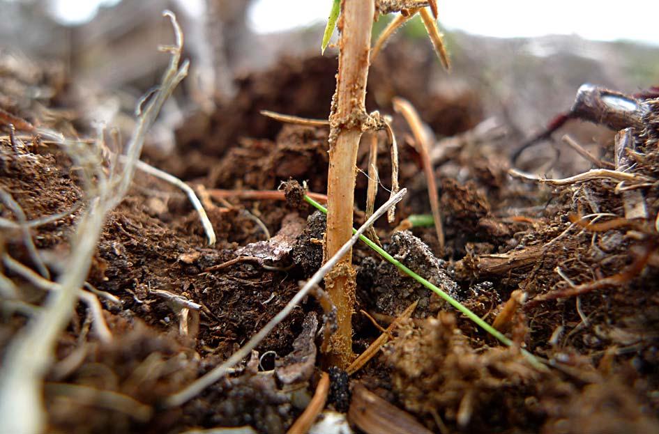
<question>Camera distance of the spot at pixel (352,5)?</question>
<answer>approximately 7.2 cm</answer>
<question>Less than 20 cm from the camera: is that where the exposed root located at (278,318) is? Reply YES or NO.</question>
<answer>YES</answer>
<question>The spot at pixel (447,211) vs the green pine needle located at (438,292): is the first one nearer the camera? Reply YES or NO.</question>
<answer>NO</answer>
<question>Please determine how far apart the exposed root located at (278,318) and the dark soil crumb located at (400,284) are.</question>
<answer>approximately 2.9 cm</answer>
